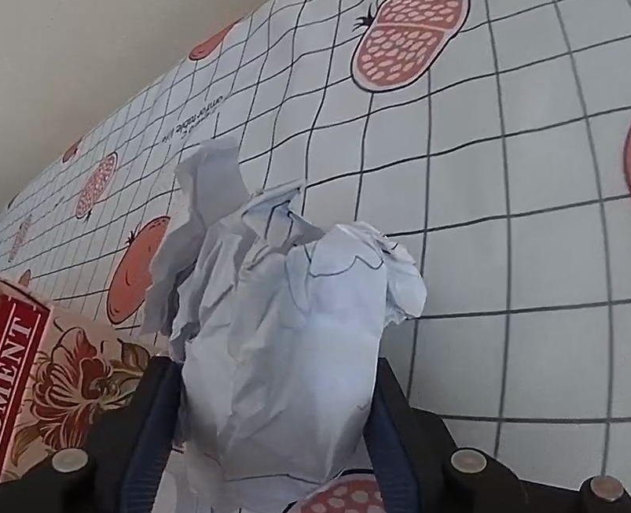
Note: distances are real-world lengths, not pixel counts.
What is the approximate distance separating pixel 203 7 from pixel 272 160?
0.27 m

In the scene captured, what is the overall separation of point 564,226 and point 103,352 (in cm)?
16.3

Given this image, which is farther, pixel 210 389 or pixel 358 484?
pixel 358 484

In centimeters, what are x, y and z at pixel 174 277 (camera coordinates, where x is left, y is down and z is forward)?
(3.5, 0.5, 11.7)

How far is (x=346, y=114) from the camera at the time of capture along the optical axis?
8.01 inches

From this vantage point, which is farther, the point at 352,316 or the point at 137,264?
the point at 137,264

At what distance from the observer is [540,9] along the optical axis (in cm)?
15.2

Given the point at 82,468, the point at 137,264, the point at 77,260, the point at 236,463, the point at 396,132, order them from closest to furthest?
the point at 82,468, the point at 236,463, the point at 396,132, the point at 137,264, the point at 77,260

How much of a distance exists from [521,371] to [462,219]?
5.2 cm

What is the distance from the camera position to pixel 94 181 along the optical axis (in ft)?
1.35

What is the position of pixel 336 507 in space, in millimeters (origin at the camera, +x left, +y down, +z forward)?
(-8, 75, 132)

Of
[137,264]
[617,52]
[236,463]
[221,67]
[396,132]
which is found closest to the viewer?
[236,463]

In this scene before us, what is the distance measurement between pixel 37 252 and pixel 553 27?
1.671 ft

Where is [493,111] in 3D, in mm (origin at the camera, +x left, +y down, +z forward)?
(-62, -49, 152)

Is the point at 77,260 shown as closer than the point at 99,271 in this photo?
No

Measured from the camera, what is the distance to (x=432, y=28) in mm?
186

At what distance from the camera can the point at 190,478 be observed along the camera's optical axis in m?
0.11

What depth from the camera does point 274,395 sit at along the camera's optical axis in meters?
0.10

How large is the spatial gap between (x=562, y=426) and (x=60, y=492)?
0.11 meters

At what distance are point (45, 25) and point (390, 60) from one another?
1.442ft

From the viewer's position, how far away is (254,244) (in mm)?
108

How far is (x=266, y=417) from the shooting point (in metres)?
0.10

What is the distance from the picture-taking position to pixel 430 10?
0.19 metres
